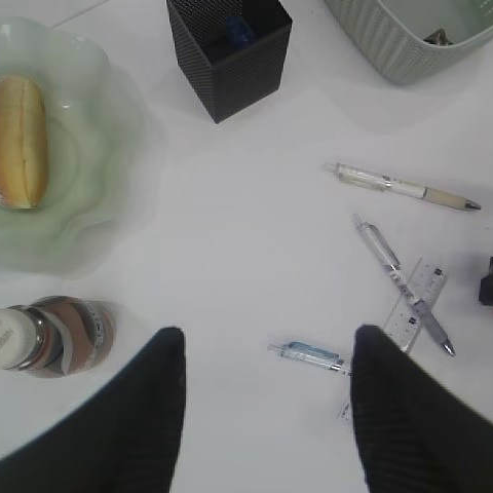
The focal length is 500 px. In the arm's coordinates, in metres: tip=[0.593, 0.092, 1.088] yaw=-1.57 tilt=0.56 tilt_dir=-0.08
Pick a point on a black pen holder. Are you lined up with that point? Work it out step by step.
Black pen holder: pixel (230, 76)
Spot straight below the gripper: (242, 338)
Offset right in the picture: about -0.015 m
Offset up in the picture: about 0.201 m
Picture right, in the arm's axes = (cos(yaw), sin(yaw)) = (cos(-1.57), sin(-1.57)) = (0.001, -1.000)
Picture up, in the arm's axes = (-sin(yaw), cos(yaw)) = (1.000, 0.001)
Move = offset right * picture right + offset up * picture up = -0.015 * (0.001, -1.000) + 0.201 * (1.000, 0.001) = (0.201, 0.015) m
New position = tip + move = (0.593, 0.092) + (0.201, 0.015) = (0.794, 0.107) m
Length of the move = sqrt(0.201^2 + 0.015^2) = 0.202 m
Lined up (within 0.02 m)? 0.202 >= 0.02, so no
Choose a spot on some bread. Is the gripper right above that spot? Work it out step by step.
Bread: pixel (2, 122)
Spot straight below the gripper: (242, 338)
Offset right in the picture: about -0.192 m
Offset up in the picture: about 0.165 m
Picture right, in the arm's axes = (cos(yaw), sin(yaw)) = (cos(-1.57), sin(-1.57)) = (0.001, -1.000)
Picture up, in the arm's axes = (-sin(yaw), cos(yaw)) = (1.000, 0.001)
Move = offset right * picture right + offset up * picture up = -0.192 * (0.001, -1.000) + 0.165 * (1.000, 0.001) = (0.165, 0.192) m
New position = tip + move = (0.593, 0.092) + (0.165, 0.192) = (0.758, 0.284) m
Length of the move = sqrt(0.165^2 + 0.192^2) = 0.253 m
Lined up (within 0.02 m)? 0.253 >= 0.02, so no
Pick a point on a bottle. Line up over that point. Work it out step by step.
Bottle: pixel (59, 336)
Spot straight below the gripper: (242, 338)
Offset right in the picture: about -0.116 m
Offset up in the picture: about 0.002 m
Picture right, in the arm's axes = (cos(yaw), sin(yaw)) = (cos(-1.57), sin(-1.57)) = (0.001, -1.000)
Picture up, in the arm's axes = (-sin(yaw), cos(yaw)) = (1.000, 0.001)
Move = offset right * picture right + offset up * picture up = -0.116 * (0.001, -1.000) + 0.002 * (1.000, 0.001) = (0.002, 0.116) m
New position = tip + move = (0.593, 0.092) + (0.002, 0.116) = (0.595, 0.208) m
Length of the move = sqrt(0.002^2 + 0.116^2) = 0.116 m
Already lined up (within 0.02 m)? 0.116 >= 0.02, so no
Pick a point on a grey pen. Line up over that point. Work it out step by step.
Grey pen: pixel (369, 231)
Spot straight below the gripper: (242, 338)
Offset right in the picture: about 0.111 m
Offset up in the picture: about 0.095 m
Picture right, in the arm's axes = (cos(yaw), sin(yaw)) = (cos(-1.57), sin(-1.57)) = (0.001, -1.000)
Picture up, in the arm's axes = (-sin(yaw), cos(yaw)) = (1.000, 0.001)
Move = offset right * picture right + offset up * picture up = 0.111 * (0.001, -1.000) + 0.095 * (1.000, 0.001) = (0.095, -0.111) m
New position = tip + move = (0.593, 0.092) + (0.095, -0.111) = (0.688, -0.019) m
Length of the move = sqrt(0.095^2 + (-0.111)^2) = 0.146 m
Already lined up (within 0.02 m)? 0.146 >= 0.02, so no
